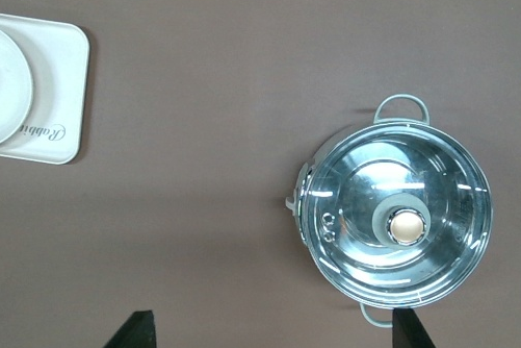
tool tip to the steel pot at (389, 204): 0.34 metres
